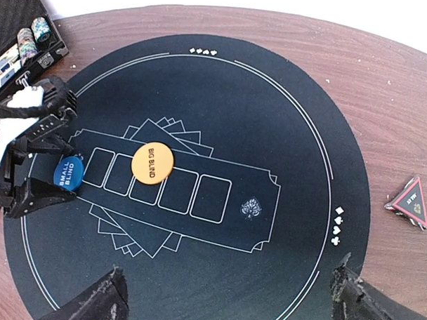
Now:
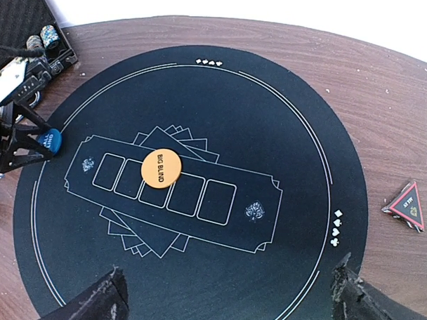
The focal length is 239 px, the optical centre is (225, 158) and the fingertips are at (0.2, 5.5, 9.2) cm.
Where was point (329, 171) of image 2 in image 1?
[330, 166]
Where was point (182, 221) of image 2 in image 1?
[174, 219]
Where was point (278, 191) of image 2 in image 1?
[276, 186]
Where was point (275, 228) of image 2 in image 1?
[273, 226]
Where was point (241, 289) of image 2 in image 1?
[237, 291]
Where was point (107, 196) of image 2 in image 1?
[96, 192]
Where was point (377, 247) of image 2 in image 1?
[379, 245]
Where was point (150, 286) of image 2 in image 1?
[142, 287]
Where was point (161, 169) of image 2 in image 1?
[152, 164]
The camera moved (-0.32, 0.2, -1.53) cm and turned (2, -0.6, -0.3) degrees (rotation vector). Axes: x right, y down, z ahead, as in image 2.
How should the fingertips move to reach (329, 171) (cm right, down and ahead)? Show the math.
Match in image 1: (330, 166)
Lens distortion: small
Corrected for the turn = (330, 166) rotated by (-2, 0.6, 0.3) degrees = (333, 175)
Parallax in x = 333 - 329 = 4 px, too small to triangulate
Estimated depth ≈ 26.0 cm
Right of the camera ≈ 12.2 cm
Down from the camera ≈ 1.6 cm
From the fingertips = (right, down, depth) - fingertips = (12.2, 1.6, 26.0) - (0.2, 5.5, 9.2) = (12.0, -3.9, 16.8) cm
Between the fingers? no
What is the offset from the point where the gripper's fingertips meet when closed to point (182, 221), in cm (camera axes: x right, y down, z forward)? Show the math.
Match in image 1: (174, 219)
Lens distortion: small
Corrected for the turn = (174, 219) rotated by (-2, 0.6, 0.3) degrees = (176, 228)
Parallax in y = 228 - 221 = 7 px, too small to triangulate
Estimated depth ≈ 24.5 cm
Right of the camera ≈ -4.6 cm
Down from the camera ≈ 6.7 cm
From the fingertips = (right, down, depth) - fingertips = (-4.6, 6.7, 24.5) - (0.2, 5.5, 9.2) = (-4.8, 1.2, 15.3) cm
Between the fingers? no
